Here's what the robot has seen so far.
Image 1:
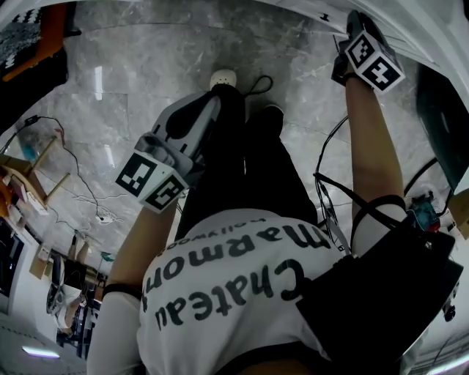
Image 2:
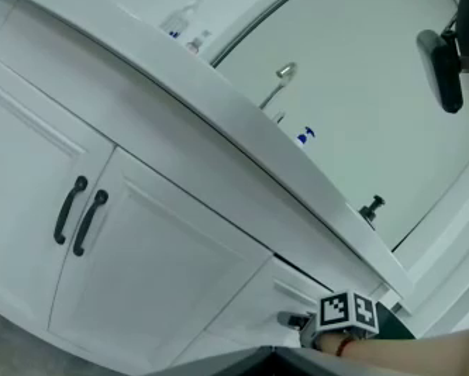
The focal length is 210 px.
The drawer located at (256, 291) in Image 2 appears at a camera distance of 36 cm.
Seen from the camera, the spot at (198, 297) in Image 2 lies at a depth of 34 cm.
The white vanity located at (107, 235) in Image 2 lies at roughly 31 cm from the camera.
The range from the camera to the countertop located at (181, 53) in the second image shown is 23 cm.
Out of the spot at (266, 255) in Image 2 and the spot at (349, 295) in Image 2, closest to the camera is the spot at (349, 295) in Image 2.
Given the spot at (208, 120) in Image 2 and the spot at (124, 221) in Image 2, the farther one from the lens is the spot at (124, 221) in Image 2.
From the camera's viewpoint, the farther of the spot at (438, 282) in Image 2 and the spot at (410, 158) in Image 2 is the spot at (438, 282) in Image 2.
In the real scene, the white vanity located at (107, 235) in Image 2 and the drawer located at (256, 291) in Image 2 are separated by 27 cm, point to point.
